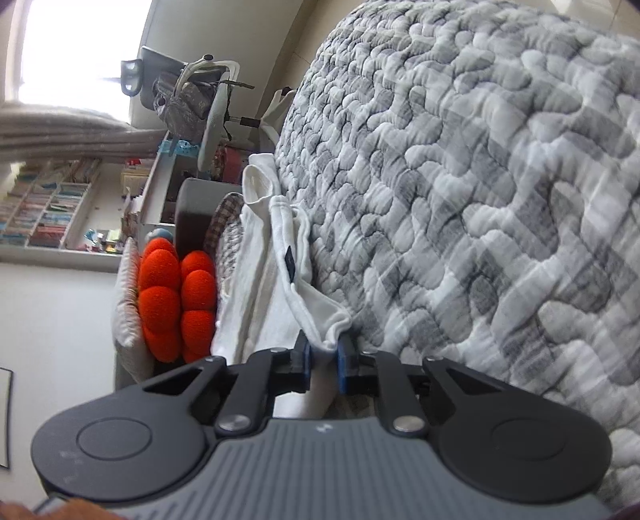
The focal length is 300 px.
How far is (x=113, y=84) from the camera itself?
149.3 centimetres

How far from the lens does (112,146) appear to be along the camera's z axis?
1.676m

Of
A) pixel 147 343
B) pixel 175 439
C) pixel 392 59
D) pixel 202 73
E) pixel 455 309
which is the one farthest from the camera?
pixel 202 73

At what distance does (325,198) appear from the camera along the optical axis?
22.9 cm

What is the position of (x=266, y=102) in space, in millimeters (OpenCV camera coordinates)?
(-412, -1214, 1947)

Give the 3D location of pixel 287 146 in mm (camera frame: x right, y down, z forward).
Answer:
(-40, -137, 322)

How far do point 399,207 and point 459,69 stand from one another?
3.45 inches

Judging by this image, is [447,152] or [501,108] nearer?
[501,108]

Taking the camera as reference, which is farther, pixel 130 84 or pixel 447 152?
pixel 130 84

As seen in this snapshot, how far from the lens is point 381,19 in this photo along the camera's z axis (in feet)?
0.663

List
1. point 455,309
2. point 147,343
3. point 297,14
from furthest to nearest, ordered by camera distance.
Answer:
point 297,14
point 147,343
point 455,309

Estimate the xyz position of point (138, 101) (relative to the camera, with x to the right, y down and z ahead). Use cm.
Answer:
(-136.0, -121.8, 164.4)

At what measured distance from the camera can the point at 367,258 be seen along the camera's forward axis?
174mm

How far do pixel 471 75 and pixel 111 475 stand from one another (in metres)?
0.197

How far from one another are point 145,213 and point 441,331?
1551 millimetres

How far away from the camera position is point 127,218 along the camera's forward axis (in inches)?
50.44

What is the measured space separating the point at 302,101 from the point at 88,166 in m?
2.261

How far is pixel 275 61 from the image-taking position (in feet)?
5.789

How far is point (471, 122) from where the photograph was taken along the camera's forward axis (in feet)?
0.373

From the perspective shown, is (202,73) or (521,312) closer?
(521,312)

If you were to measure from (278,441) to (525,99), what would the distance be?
0.489ft

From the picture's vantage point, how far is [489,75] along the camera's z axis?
4.19 inches

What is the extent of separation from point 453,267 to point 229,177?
2.134m
